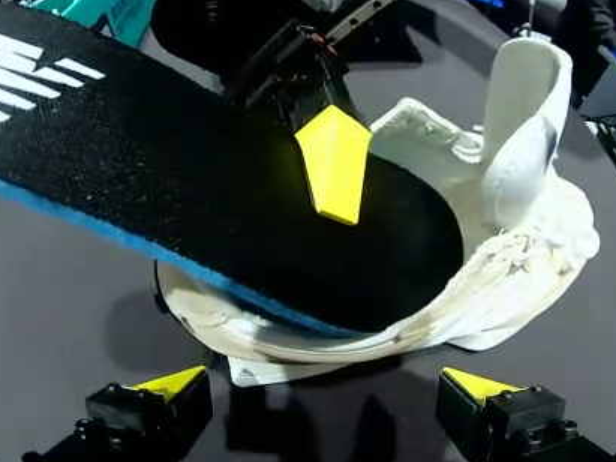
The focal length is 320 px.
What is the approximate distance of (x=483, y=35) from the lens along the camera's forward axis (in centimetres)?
39.0

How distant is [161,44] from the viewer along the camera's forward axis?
0.135m

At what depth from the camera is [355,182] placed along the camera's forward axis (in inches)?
4.37

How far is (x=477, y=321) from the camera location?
5.50 inches

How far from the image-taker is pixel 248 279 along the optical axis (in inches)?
3.20

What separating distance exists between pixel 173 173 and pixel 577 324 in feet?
0.930

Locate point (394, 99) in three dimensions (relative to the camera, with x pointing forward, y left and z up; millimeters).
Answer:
(289, -83, 132)

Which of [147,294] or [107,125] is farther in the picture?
[147,294]

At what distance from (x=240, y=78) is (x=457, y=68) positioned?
11.86 inches

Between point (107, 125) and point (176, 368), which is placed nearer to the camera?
point (107, 125)

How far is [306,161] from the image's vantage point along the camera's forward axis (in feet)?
0.364

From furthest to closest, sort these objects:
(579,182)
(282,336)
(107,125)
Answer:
(579,182) > (282,336) > (107,125)

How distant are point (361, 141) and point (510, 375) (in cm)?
18.2

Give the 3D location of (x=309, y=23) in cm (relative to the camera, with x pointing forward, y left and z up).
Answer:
(14.0, 0.2, 10.9)

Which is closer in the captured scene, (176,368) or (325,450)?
(325,450)

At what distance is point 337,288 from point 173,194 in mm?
57

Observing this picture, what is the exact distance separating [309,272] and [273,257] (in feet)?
0.042

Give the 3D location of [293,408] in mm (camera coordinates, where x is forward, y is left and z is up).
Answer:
(166, 11, -104)

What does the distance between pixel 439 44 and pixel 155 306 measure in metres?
0.448

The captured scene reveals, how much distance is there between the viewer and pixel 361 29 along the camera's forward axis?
13.7 centimetres

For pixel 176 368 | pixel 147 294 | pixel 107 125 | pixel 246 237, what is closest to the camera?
pixel 107 125

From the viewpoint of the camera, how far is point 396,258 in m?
0.120

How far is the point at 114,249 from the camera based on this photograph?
0.715 feet
